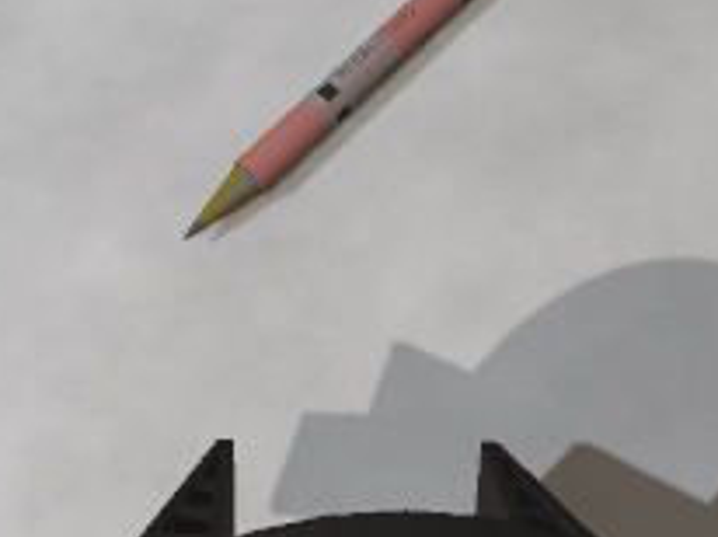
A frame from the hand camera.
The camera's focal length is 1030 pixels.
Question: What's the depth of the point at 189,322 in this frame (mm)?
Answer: 244 millimeters or so.

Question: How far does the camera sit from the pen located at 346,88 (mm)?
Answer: The depth is 259 millimeters.

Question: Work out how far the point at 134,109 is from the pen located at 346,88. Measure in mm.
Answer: Just about 59 millimeters.

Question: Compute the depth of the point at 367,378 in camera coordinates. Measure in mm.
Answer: 235 millimeters or so.

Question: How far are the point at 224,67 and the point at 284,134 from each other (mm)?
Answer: 37 millimeters

